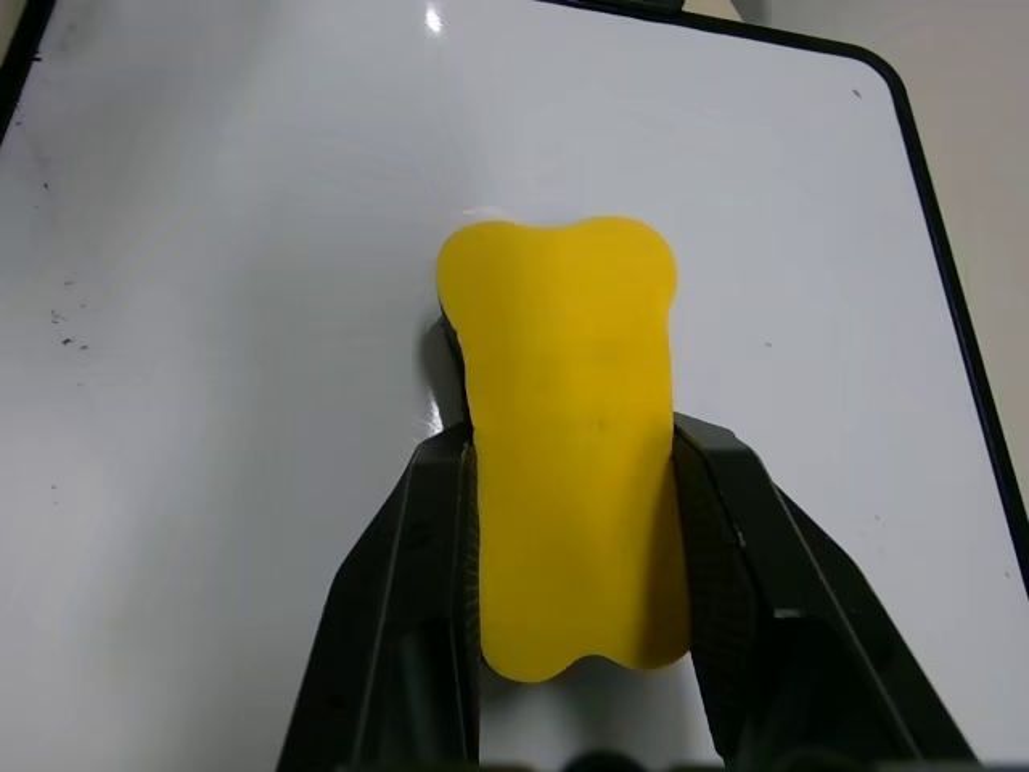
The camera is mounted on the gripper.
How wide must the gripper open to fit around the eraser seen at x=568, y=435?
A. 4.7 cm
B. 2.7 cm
B
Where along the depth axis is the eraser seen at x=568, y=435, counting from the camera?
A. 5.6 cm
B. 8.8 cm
B
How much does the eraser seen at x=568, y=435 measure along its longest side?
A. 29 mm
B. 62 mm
B
